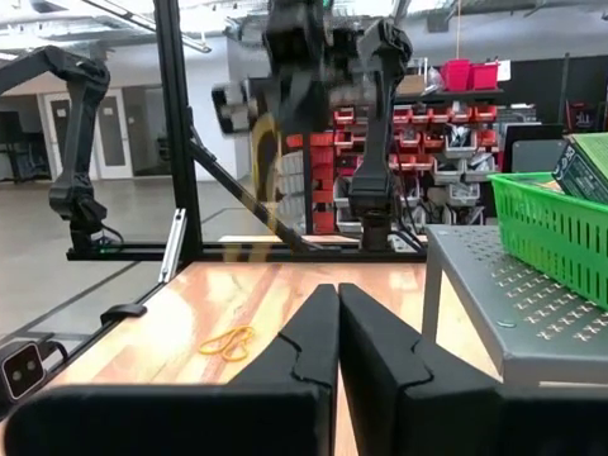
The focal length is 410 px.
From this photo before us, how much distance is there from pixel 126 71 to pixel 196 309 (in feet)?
15.680

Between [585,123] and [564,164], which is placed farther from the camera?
[585,123]

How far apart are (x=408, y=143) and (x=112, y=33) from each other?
3945 millimetres

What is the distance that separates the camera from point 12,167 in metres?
4.666

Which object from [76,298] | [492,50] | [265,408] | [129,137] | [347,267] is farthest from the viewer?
[129,137]

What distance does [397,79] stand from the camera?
753 millimetres

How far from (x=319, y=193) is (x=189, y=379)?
2414mm

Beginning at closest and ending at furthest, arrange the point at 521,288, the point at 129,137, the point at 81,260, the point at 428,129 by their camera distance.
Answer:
the point at 521,288 → the point at 81,260 → the point at 428,129 → the point at 129,137

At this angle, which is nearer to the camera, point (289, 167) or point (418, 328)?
point (418, 328)

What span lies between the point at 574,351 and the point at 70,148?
2.783ft

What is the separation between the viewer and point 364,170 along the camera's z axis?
29.11 inches

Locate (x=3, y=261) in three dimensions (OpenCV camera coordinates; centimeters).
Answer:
(-265.7, 29.5, 351.9)

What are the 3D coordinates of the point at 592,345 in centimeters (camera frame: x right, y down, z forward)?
(12.8, 5.2, 18.3)

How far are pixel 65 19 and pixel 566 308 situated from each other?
5.448m

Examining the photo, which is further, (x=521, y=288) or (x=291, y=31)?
(x=291, y=31)

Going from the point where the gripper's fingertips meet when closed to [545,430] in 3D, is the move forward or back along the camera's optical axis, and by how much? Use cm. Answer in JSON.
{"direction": "back", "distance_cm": 7.5}

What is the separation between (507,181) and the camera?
0.280 metres

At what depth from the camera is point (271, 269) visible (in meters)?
0.747

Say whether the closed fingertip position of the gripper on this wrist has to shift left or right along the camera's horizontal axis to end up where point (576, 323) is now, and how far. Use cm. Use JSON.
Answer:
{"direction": "right", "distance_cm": 12.5}

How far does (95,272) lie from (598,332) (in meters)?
3.494

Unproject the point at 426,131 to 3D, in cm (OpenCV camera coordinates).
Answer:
(64.4, -51.2, 217.6)

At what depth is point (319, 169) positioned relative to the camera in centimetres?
274.6

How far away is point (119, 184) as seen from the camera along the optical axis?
491.4 centimetres

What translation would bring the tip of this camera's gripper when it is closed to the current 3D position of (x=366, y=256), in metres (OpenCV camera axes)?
(0.106, 0.033, 0.644)

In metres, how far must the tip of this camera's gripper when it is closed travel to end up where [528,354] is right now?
0.119

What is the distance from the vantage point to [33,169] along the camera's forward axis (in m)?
4.682

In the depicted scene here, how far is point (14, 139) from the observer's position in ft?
15.189
